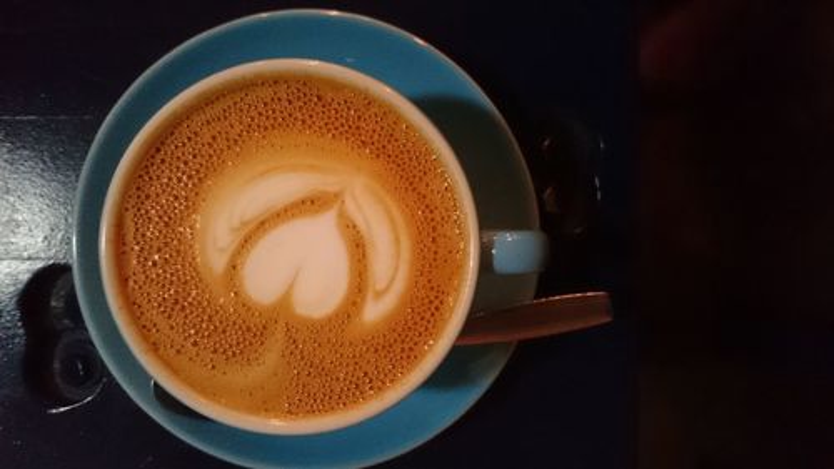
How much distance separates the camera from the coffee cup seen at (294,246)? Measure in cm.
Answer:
43.7 cm
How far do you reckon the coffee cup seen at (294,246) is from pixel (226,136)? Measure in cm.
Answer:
3.7 cm
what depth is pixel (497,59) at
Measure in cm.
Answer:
49.1 cm
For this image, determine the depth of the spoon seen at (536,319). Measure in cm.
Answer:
46.2 cm
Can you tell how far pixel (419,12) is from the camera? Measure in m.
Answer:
0.491 m
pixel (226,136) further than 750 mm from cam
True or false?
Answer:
false
